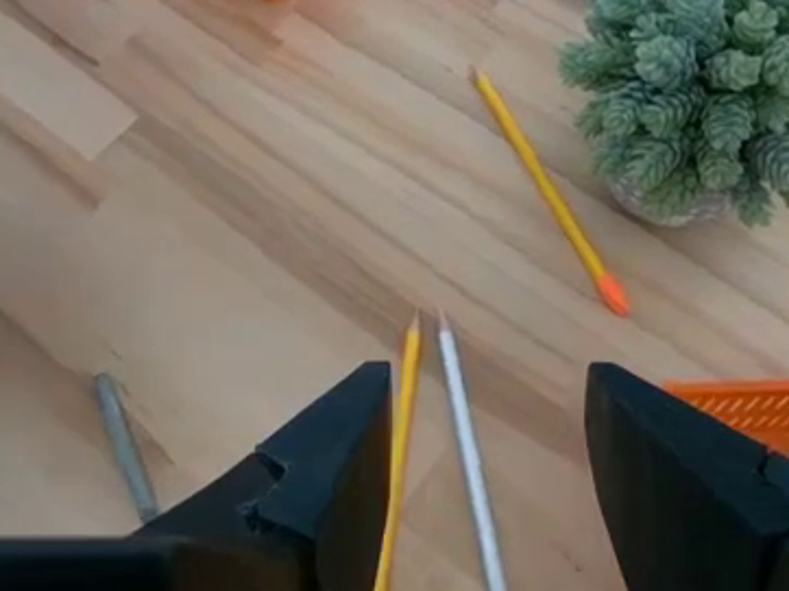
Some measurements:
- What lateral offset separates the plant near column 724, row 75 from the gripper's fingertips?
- right: 0.112 meters
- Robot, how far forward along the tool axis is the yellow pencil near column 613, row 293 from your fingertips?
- 0.258 meters
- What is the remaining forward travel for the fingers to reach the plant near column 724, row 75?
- 0.208 meters
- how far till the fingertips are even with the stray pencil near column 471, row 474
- 0.193 meters
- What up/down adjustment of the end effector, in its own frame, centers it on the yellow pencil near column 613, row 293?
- down: 0.092 meters
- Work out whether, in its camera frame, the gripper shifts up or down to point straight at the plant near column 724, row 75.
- up
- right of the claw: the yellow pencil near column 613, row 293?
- yes
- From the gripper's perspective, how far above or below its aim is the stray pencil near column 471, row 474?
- down: 0.161 meters
